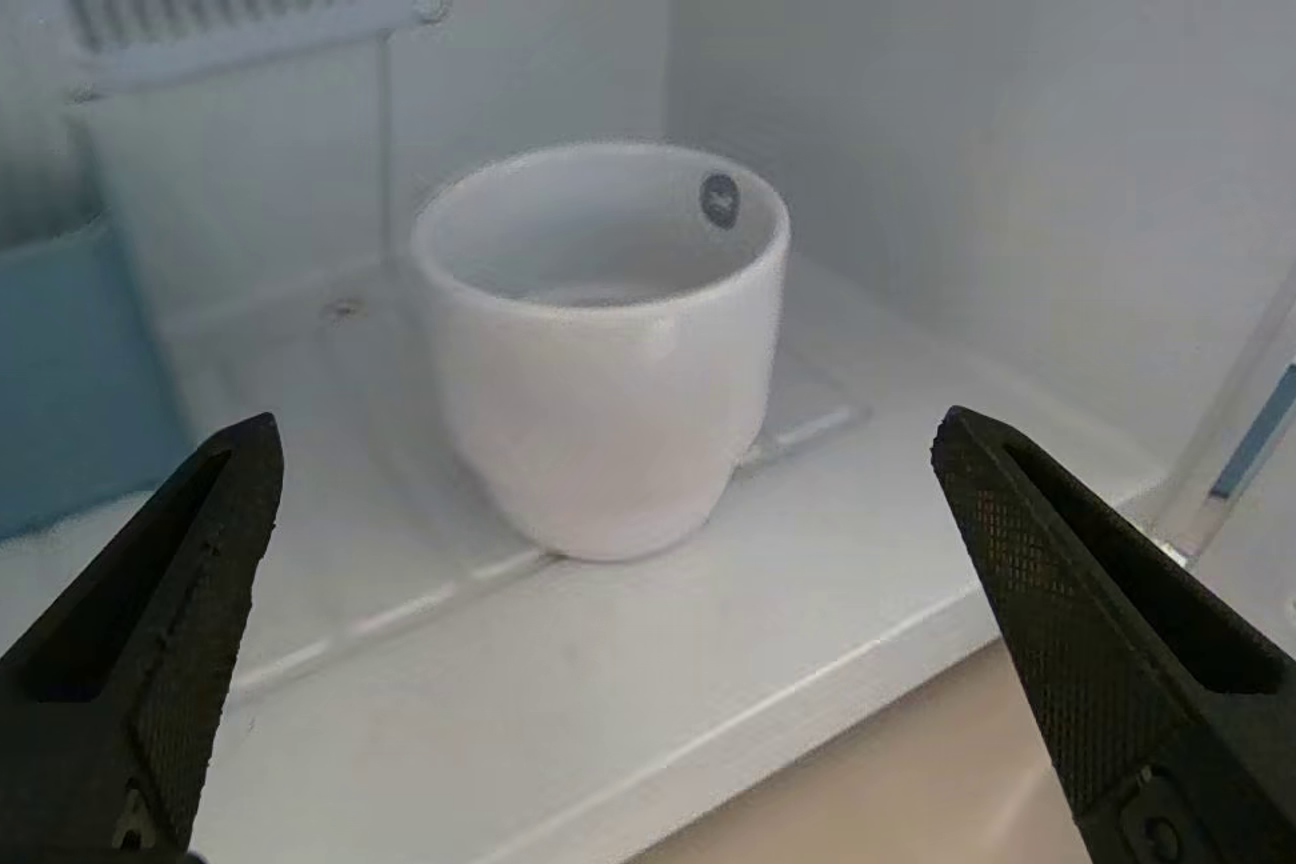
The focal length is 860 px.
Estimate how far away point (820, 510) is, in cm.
22.4
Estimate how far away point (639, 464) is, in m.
0.18
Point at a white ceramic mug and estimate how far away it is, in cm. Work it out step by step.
Pixel: (600, 248)
Opposite edges: (600, 143), (600, 559)
Size in pixels = 559 - 143 = 416 px
True size ≈ 9.8 cm
Distance = focal length × true size / size in pixels = 860 × 9.8 / 416 = 20.3 cm
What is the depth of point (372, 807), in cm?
17.4
